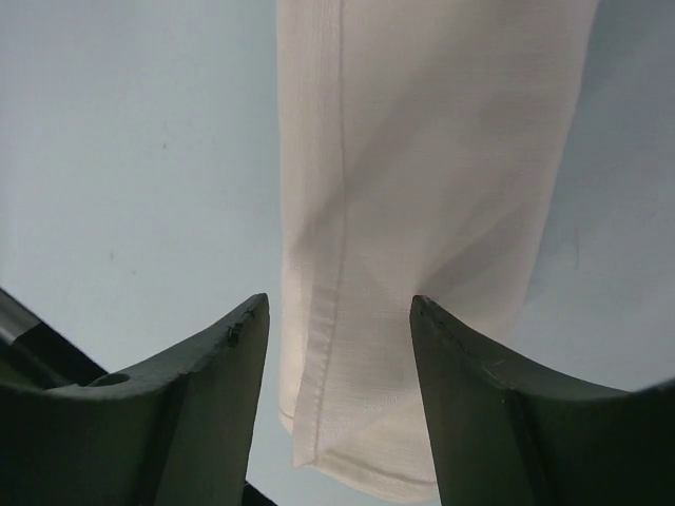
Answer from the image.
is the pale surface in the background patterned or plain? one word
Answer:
plain
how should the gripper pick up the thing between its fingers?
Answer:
pinch it gently near the end
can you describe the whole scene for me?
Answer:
a folded piece of beige or pale pink cloth lies on a light bluish-grey surface, running from the top of the view down to the bottom. two dark gripper fingers reach in from the bottom on either side of its lower end. soft shadows fall across the cloth.
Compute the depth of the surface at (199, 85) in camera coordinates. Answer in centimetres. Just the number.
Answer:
15.8
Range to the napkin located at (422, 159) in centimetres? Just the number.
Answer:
14.3
